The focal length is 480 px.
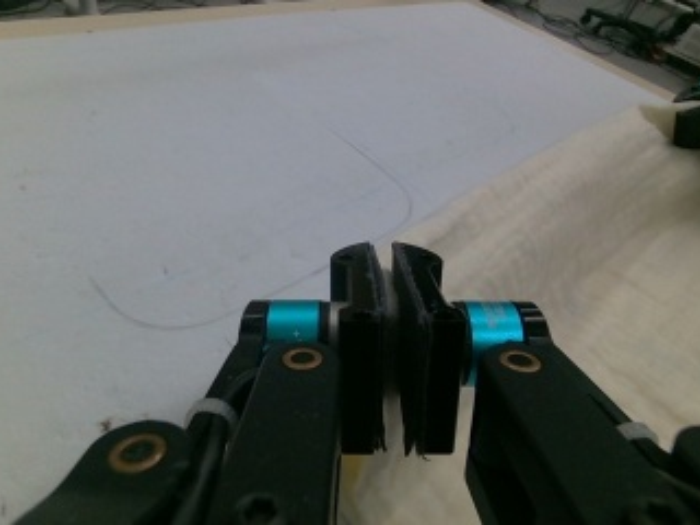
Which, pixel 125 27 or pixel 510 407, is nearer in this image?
pixel 510 407

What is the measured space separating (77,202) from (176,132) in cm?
6.6

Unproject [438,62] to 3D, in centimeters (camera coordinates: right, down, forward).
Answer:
(6.8, -15.5, 37.0)

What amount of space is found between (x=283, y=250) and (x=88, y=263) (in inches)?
2.76

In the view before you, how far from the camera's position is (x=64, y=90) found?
235mm

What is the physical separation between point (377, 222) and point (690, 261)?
161mm

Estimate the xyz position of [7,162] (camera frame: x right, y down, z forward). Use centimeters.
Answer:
(-14.1, -4.1, 19.0)

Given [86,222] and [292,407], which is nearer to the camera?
[292,407]

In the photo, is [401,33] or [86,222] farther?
[401,33]

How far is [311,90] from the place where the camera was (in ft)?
0.955

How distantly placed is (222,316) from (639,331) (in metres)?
0.167

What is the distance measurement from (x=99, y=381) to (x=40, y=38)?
0.777ft

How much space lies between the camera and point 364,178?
23.6 centimetres

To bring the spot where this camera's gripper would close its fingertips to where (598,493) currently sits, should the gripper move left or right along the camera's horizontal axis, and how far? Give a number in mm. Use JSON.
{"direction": "right", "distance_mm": 19}

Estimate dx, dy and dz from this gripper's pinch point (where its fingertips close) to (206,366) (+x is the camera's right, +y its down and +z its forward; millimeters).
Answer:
(-50, 25, 32)

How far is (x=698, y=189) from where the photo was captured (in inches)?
10.59

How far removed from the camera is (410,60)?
36.0cm

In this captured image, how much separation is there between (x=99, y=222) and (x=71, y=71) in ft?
0.412

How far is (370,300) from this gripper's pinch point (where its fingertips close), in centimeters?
3.1

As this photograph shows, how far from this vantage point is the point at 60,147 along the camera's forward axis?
20.4 centimetres

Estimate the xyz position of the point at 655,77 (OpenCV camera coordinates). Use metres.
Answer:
(1.681, -1.020, 2.651)

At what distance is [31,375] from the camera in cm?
13.2

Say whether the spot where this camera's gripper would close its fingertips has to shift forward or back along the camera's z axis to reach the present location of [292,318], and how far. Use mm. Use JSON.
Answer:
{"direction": "back", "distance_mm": 32}

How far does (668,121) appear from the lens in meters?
0.256

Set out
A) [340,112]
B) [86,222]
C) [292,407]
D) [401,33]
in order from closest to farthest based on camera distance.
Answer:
[292,407], [86,222], [340,112], [401,33]

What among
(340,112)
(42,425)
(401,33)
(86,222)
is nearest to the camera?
(42,425)

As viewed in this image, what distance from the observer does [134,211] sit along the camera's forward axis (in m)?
0.186
